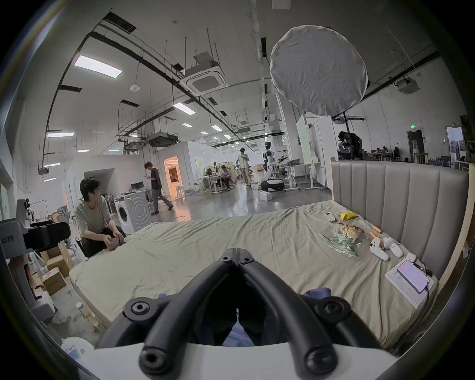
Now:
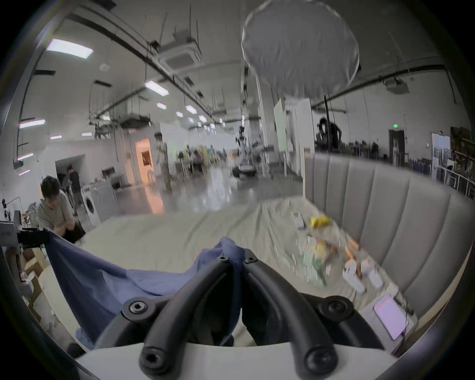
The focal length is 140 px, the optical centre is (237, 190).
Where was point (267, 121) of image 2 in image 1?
[290, 136]
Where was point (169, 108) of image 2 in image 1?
[194, 127]
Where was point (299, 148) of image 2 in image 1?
[324, 160]
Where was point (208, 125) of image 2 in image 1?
[233, 142]
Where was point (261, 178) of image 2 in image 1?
[288, 191]
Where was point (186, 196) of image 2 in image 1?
[214, 209]
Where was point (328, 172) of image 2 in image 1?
[352, 175]
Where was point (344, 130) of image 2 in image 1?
[365, 138]
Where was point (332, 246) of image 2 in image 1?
[359, 228]
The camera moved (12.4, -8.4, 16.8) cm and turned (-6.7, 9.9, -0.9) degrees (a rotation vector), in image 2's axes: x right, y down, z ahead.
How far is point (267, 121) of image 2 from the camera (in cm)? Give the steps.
In image 1: (290, 136)
Lens distortion: too large to triangulate
Depth by eye ≈ 536.5 cm
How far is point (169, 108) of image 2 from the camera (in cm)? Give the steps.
In image 1: (194, 127)
Lens distortion: too large to triangulate
Depth by eye ≈ 637.2 cm
